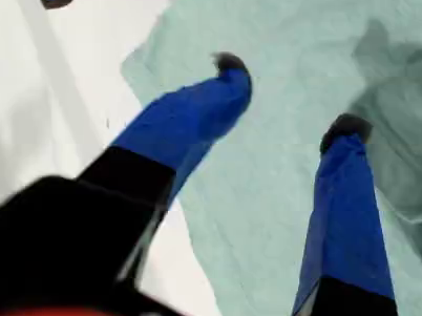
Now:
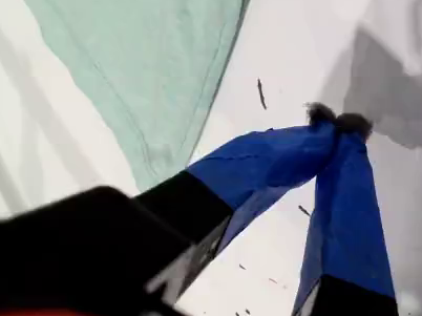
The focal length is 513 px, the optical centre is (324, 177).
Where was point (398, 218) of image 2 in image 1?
out of view
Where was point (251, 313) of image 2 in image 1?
out of view
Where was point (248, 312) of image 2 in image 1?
out of view
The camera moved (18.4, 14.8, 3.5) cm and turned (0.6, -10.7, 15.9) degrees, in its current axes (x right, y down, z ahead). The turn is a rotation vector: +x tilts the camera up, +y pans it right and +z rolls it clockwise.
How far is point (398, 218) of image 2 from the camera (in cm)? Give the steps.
Match in image 1: out of view, so can't triangulate
Estimated depth ≈ 19.0 cm
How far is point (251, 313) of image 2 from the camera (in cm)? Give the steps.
Match in image 1: out of view, so can't triangulate
Estimated depth ≈ 27.5 cm
